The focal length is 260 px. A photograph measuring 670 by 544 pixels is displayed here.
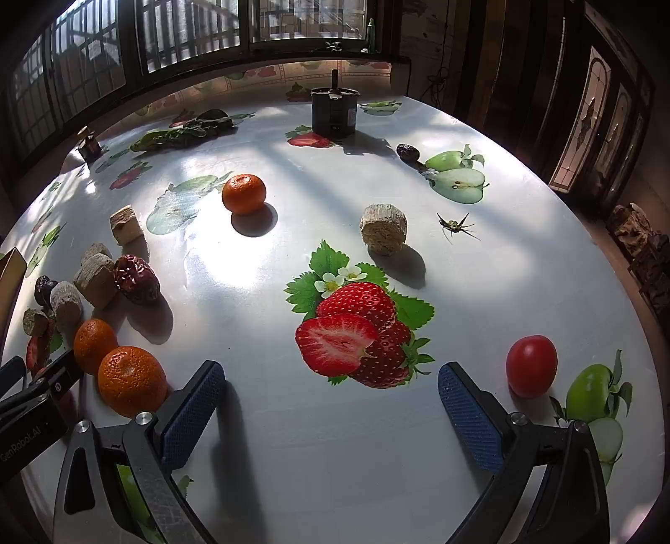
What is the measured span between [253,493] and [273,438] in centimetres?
2.8

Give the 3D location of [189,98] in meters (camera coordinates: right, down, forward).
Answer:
(-0.326, -0.441, 0.402)

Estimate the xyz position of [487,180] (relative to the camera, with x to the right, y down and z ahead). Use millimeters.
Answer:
(149, -103, 196)

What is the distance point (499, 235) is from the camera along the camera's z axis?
0.551 feet

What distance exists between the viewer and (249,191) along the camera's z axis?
166 millimetres

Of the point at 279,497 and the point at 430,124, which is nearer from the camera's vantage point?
the point at 279,497

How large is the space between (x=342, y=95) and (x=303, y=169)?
0.123 m

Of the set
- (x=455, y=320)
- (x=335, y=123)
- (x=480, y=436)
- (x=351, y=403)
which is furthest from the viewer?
(x=335, y=123)

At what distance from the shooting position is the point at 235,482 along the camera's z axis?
0.266 ft

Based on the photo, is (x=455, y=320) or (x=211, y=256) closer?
(x=455, y=320)

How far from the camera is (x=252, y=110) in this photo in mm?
384

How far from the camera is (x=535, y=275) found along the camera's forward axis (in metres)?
0.141

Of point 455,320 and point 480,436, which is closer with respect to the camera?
point 480,436

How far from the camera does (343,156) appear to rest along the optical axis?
0.804 feet

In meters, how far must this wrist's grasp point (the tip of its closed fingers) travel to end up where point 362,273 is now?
0.052

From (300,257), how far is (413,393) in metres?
0.100

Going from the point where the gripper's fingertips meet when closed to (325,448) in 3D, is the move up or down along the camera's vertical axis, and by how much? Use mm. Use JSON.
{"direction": "down", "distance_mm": 30}

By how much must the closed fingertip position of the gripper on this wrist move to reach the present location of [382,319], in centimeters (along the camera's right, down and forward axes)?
(2.6, -2.1, 0.1)

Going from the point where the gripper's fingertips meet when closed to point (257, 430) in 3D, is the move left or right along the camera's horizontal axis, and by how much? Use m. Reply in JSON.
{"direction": "left", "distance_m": 0.033}

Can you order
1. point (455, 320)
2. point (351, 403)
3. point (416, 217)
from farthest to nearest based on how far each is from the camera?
point (416, 217), point (455, 320), point (351, 403)

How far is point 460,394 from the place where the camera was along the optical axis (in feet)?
0.282

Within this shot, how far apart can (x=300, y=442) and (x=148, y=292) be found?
4.49 inches

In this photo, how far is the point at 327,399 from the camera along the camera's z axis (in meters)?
0.106

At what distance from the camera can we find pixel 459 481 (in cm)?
8.0

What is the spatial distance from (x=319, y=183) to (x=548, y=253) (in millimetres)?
198

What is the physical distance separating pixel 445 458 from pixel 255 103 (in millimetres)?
609

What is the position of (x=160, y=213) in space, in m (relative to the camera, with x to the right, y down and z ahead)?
(-0.155, -0.069, 0.190)
